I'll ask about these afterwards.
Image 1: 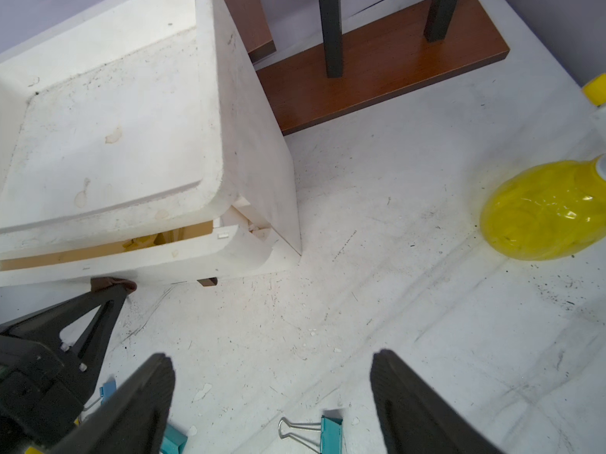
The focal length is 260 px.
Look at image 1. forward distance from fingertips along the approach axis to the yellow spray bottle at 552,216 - 15.3 cm
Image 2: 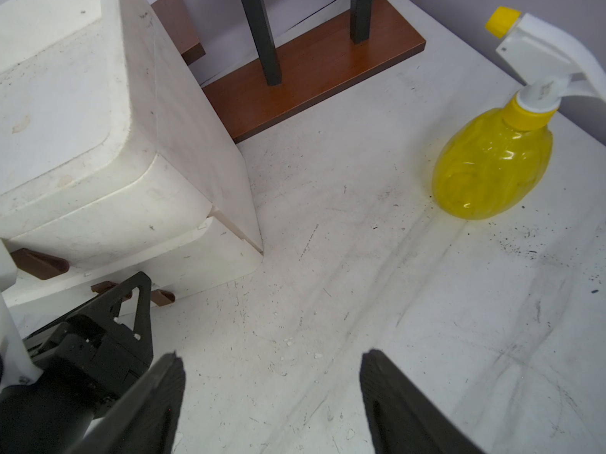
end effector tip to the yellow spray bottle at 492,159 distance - 27.2 cm
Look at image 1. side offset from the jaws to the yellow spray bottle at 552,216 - right: 26.1 cm
